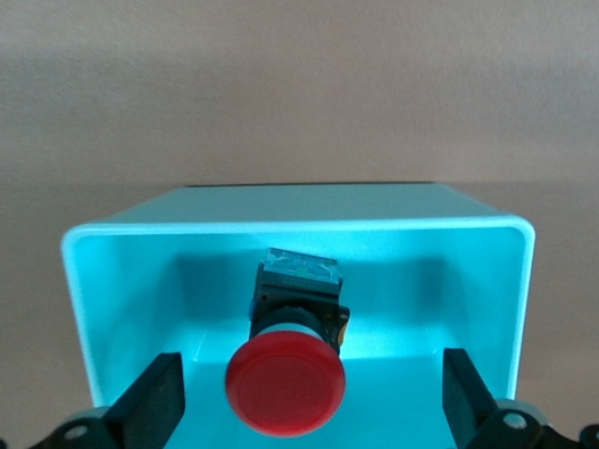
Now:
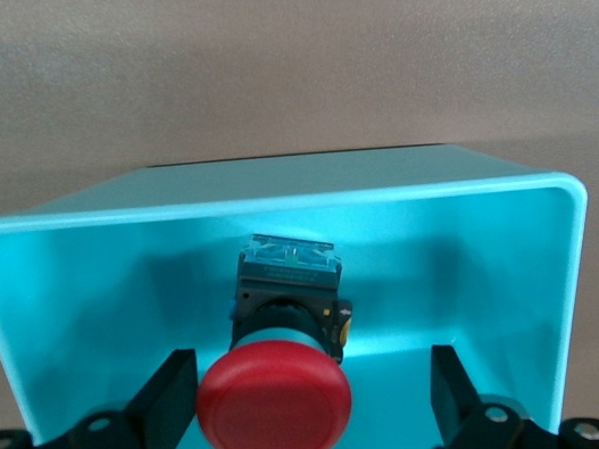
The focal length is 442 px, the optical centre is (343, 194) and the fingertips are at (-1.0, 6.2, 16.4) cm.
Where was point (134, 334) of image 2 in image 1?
[166, 323]
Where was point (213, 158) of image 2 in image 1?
[241, 182]
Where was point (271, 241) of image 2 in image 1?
[284, 255]
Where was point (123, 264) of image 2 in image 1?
[162, 264]
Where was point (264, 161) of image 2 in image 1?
[284, 189]
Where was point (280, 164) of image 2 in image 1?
[298, 191]
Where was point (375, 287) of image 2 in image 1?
[370, 298]
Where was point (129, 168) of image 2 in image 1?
[171, 187]
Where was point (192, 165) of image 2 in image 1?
[224, 187]
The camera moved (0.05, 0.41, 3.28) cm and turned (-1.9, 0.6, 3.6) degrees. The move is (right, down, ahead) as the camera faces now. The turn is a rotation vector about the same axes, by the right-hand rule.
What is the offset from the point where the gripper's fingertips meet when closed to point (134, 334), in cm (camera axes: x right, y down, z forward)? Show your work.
Same point in image 1: (166, 323)
Lens distortion: small
Without the rotation = (166, 323) rotated by (1.9, -0.6, -3.6) degrees = (170, 319)
Disparity in x = 170 - 134 = 36 px
Pixels from centre = 170 - 343 = -173 px
Depth = (focal length * move right - pixels from centre * move ahead) / disparity = (442 * 0.05 - (-173) * 3.28) / 36 = (22.1 - (-567.44)) / 36 = 589.54 / 36 = 16.4 cm
Right of the camera = (x - centre x) * depth / focal length = (134 - 343) * 16.4 / 442 = -7.8 cm
Down from the camera = (y - centre y) * depth / focal length = (334 - 194) * 16.4 / 442 = 5.2 cm
From the fingertips = (right, down, depth) - fingertips = (-7.8, 5.2, 16.4) - (-1.0, 6.2, 16.4) = (-6.8, -1.0, 0.0) cm
Would closing now pinch that exact spot? no
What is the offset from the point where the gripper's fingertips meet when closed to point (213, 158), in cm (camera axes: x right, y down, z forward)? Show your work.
Same point in image 1: (241, 182)
Lens distortion: small
Without the rotation = (241, 182) rotated by (1.9, -0.6, -3.6) degrees = (235, 174)
Disparity in x = 235 - 213 = 22 px
Pixels from centre = 235 - 343 = -108 px
Depth = (focal length * move right - pixels from centre * move ahead) / disparity = (442 * 0.05 - (-108) * 3.28) / 22 = (22.1 - (-354.24)) / 22 = 376.34 / 22 = 17.1 cm
Right of the camera = (x - centre x) * depth / focal length = (213 - 343) * 17.1 / 442 = -5.0 cm
Down from the camera = (y - centre y) * depth / focal length = (158 - 194) * 17.1 / 442 = -1.4 cm
From the fingertips = (right, down, depth) - fingertips = (-5.0, -1.4, 17.1) - (-1.0, 6.2, 16.4) = (-4.0, -7.6, 0.7) cm
Would closing now pinch that exact spot? no
